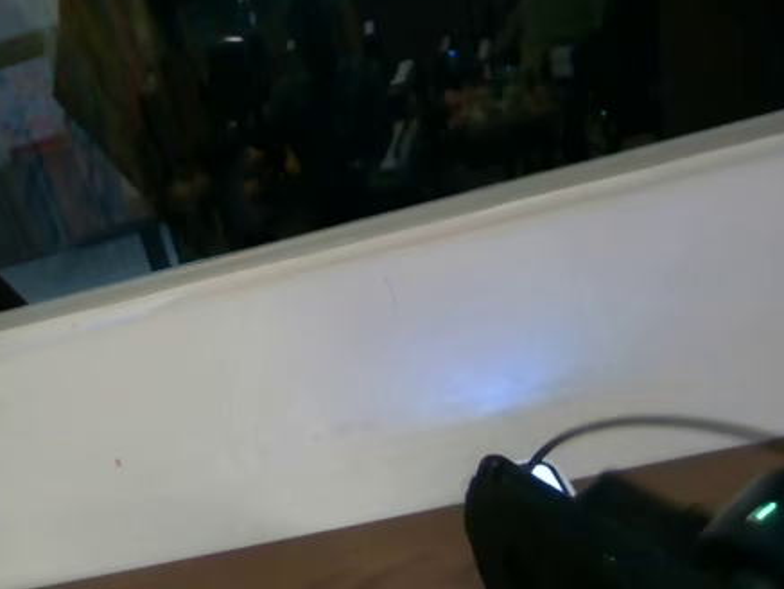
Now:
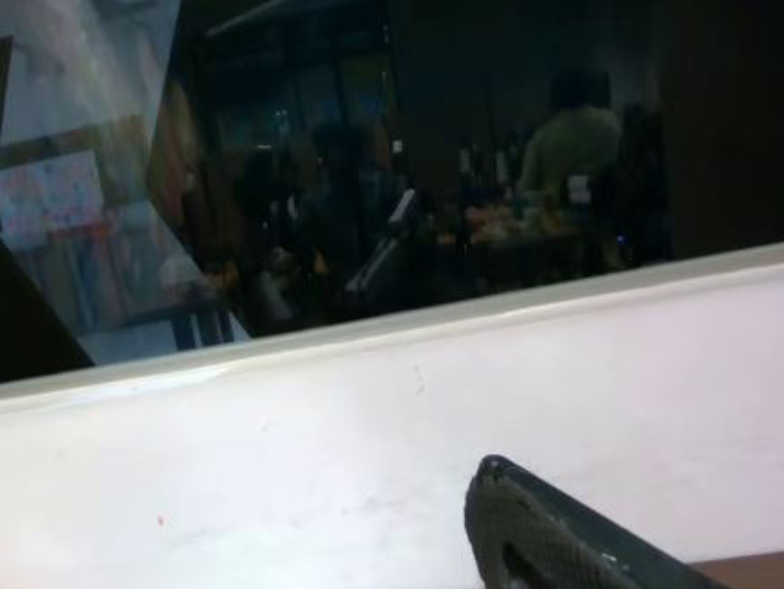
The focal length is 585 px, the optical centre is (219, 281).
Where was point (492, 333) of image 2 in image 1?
[465, 234]
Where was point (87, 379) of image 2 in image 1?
[21, 319]
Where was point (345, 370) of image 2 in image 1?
[305, 288]
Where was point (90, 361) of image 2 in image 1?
[22, 300]
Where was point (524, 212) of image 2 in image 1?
[504, 91]
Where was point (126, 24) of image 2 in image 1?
out of view
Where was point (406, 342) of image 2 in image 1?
[371, 251]
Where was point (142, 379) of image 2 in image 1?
[81, 315]
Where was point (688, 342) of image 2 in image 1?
[675, 228]
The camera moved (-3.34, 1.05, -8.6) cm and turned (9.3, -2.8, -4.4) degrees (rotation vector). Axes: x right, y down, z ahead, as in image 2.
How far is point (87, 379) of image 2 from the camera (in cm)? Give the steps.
In image 1: (21, 319)
Lens distortion: small
Corrected for the turn = (21, 319) rotated by (-9.3, 2.8, 4.4) degrees = (42, 400)
Parallax in x = 42 - 87 = -45 px
Pixels from centre = 42 - 219 = -177 px
Depth = (focal length * move right - pixels from centre * move ahead) / parallax = (585 * (-3.34) - (-177) * (-8.6)) / (-45) = (-1953.9 - 1522.2) / (-45) = -3476.1 / (-45) = 77.2 cm
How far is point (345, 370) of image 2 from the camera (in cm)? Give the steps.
In image 1: (305, 288)
Lens distortion: small
Corrected for the turn = (305, 288) rotated by (-9.3, 2.8, 4.4) degrees = (332, 392)
Parallax in y = 392 - 370 = 22 px
Pixels from centre = 392 - 281 = 111 px
Depth = (focal length * move down - pixels from centre * move ahead) / parallax = (585 * 1.05 - 111 * (-8.6)) / 22 = (614.25 - (-954.6)) / 22 = 1568.85 / 22 = 71.3 cm
